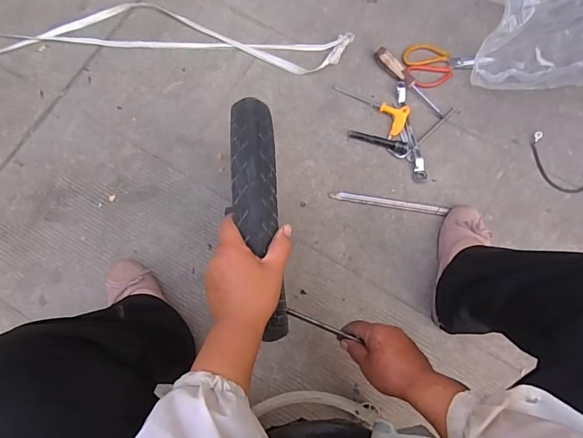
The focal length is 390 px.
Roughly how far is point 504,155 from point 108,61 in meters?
0.90

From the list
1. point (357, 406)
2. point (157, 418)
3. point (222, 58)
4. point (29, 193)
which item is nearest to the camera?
point (157, 418)

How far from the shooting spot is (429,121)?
890mm

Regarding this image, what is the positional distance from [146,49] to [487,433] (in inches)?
36.98

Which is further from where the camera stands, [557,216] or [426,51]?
[426,51]

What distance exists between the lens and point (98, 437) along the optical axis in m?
0.35

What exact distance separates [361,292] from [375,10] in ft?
2.21

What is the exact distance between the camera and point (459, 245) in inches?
30.02

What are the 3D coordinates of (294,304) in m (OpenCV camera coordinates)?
(0.004, 0.164, 0.752)

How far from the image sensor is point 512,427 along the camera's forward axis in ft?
1.15

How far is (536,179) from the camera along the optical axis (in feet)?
2.86

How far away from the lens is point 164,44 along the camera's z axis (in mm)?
905

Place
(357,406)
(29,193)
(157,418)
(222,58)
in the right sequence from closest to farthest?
(157,418) → (357,406) → (29,193) → (222,58)

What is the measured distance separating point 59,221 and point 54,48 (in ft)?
1.39

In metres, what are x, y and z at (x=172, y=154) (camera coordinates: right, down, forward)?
(-0.254, -0.136, 0.822)

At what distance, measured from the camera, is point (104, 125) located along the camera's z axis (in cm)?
83.0

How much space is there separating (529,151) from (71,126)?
98.7 centimetres

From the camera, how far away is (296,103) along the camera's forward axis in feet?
2.89

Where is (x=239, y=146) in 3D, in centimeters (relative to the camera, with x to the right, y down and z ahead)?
(-6.1, -8.4, 45.8)

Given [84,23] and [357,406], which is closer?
[357,406]

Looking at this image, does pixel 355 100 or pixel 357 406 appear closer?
pixel 357 406

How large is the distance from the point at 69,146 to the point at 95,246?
0.23 m

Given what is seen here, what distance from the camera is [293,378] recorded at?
0.72 meters
